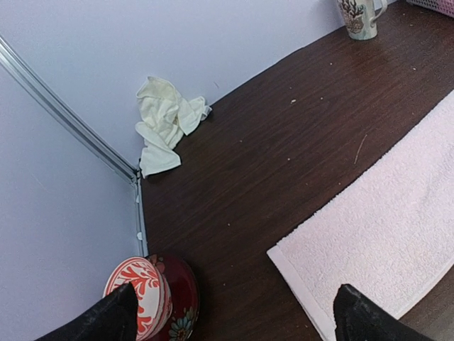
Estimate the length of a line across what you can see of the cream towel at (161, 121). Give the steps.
True size: about 17.8 cm
Edge pixels: (139, 163), (178, 93)
Size in the image = sqrt((178 - 139)^2 + (163 - 93)^2) = 80 px
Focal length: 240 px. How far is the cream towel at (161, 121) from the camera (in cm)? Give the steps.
Depth = focal length * true size / size in the image = 240 * 17.8 / 80 = 53.4 cm
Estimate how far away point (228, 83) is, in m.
0.547
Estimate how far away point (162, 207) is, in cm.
42.2
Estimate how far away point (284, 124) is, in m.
0.399
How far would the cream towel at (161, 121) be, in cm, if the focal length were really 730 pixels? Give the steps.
Depth = focal length * true size / size in the image = 730 * 17.8 / 80 = 162.4 cm
